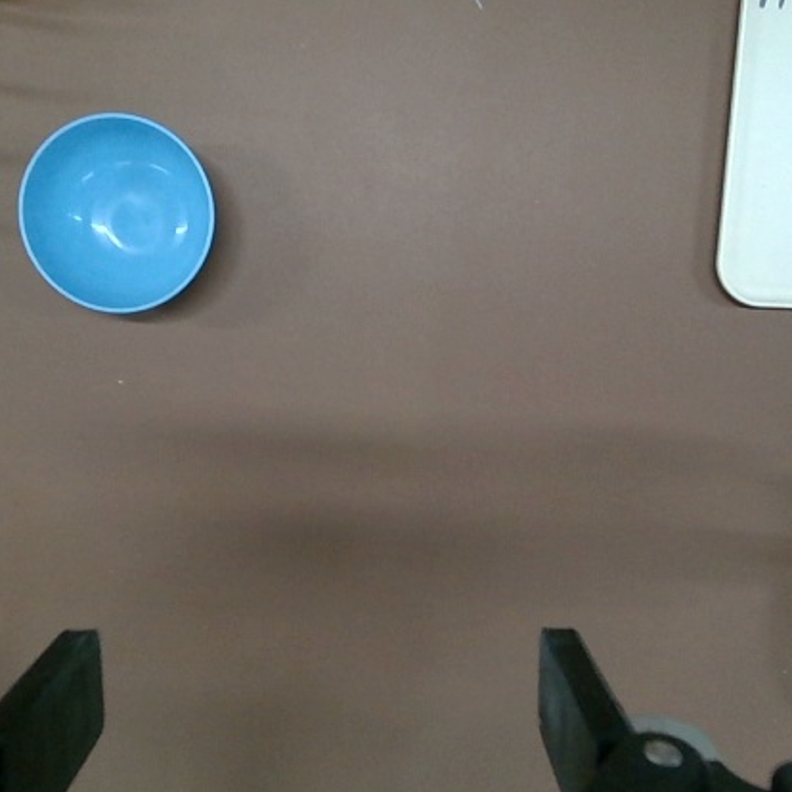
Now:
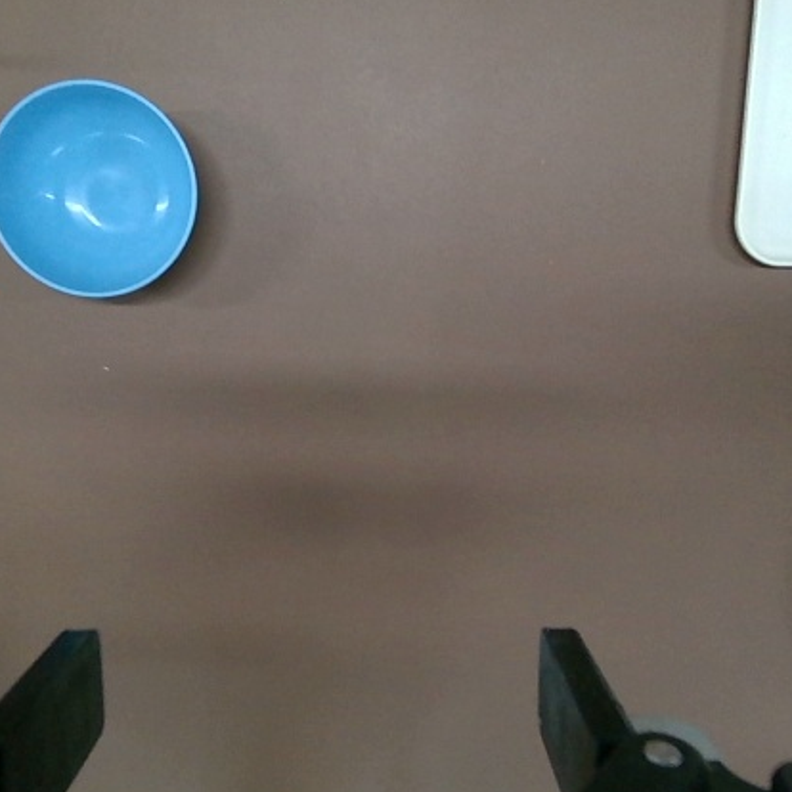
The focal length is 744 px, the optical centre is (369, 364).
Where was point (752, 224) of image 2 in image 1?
[733, 267]
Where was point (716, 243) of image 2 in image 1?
[698, 283]
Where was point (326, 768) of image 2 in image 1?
[313, 781]
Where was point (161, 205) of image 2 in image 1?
[180, 230]
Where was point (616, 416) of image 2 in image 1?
[603, 444]
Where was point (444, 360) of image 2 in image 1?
[440, 385]
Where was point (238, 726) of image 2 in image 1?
[229, 735]
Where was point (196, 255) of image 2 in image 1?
[209, 278]
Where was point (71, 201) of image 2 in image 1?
[97, 223]
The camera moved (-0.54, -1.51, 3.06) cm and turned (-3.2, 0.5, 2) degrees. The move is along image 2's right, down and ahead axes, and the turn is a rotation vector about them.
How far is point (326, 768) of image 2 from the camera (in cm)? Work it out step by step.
Same point in image 1: (313, 781)
Lens distortion: small
Without the rotation = (313, 781) rotated by (3.2, -0.5, -2) degrees = (322, 730)
Shift in y = 730 - 768 = -38 px
Pixels from centre = 730 - 364 = 366 px
Depth = (focal length * move down - pixels from centre * move ahead) / shift = (744 * (-1.51) - 366 * 3.06) / (-38) = (-1123.44 - 1119.96) / (-38) = -2243.4 / (-38) = 59.0 cm
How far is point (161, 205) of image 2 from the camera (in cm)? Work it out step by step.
Same point in image 1: (180, 230)
Lens distortion: small
Without the rotation = (180, 230) rotated by (3.2, -0.5, -2) degrees = (165, 193)
Shift in y = 193 - 205 = -12 px
Pixels from centre = 193 - 364 = -171 px
Depth = (focal length * move down - pixels from centre * move ahead) / shift = (744 * (-1.51) - (-171) * 3.06) / (-12) = (-1123.44 - (-523.26)) / (-12) = -600.18 / (-12) = 50.0 cm
